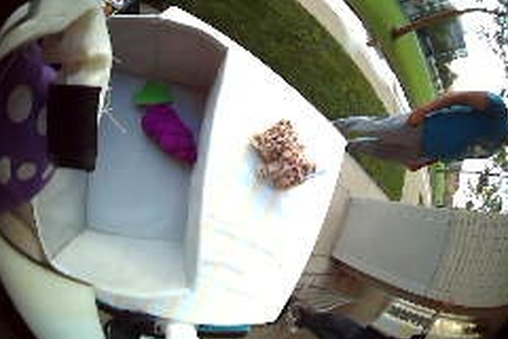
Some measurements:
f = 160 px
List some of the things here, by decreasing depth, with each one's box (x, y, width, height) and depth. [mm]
- leopard print plush toy: [252, 119, 63, 70], 338 mm
- white open box: [34, 8, 311, 316], 309 mm
- purple polka dot cloth: [142, 104, 55, 59], 235 mm

